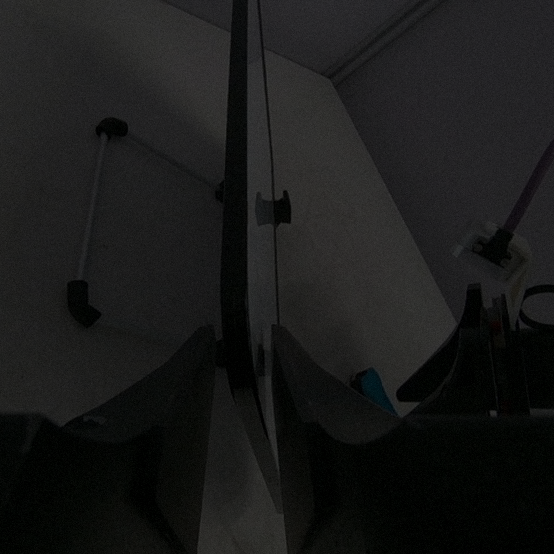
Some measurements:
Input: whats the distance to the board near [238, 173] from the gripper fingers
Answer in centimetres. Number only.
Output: 5.4
